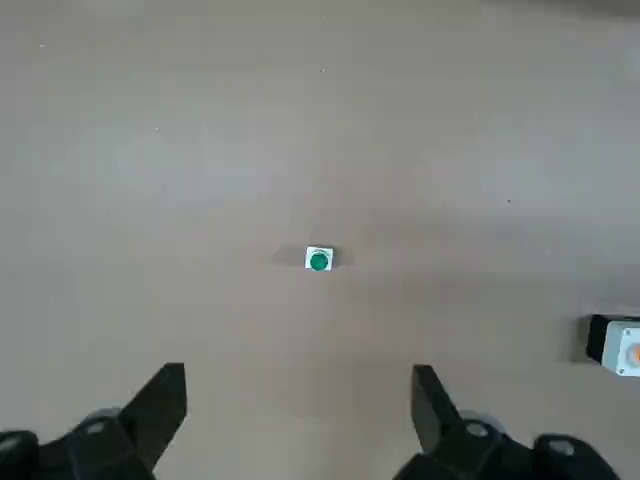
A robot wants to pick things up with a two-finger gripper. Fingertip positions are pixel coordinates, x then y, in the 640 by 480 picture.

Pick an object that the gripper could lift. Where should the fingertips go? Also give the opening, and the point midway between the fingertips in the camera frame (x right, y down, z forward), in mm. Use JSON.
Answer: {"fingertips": [[316, 273], [321, 241]], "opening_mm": 48, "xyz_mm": [-4, 17, 556]}

